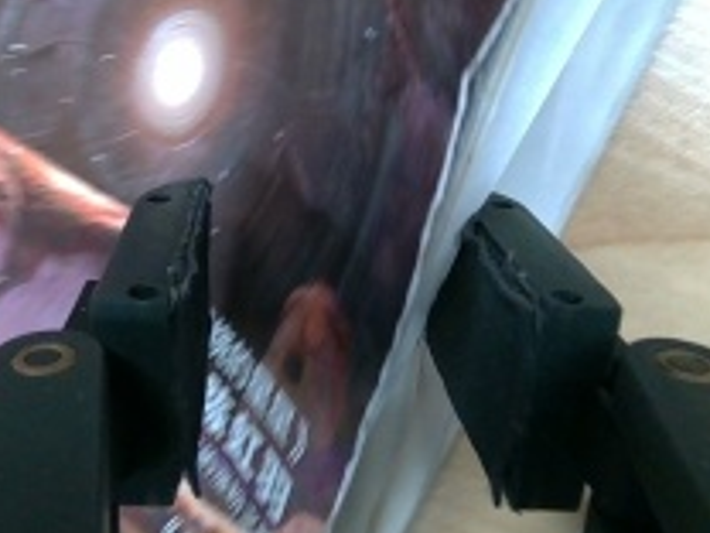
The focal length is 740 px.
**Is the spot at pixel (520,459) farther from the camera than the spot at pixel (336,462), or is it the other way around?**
That's the spot at pixel (336,462).

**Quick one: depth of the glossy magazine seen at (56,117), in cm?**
The depth is 13.3 cm.

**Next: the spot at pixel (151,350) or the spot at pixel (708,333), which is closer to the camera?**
The spot at pixel (151,350).

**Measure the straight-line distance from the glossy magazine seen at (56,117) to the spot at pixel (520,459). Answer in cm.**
I'd say 10.3 cm.

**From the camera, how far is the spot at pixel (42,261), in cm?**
The camera is 13.6 cm from the spot at pixel (42,261).

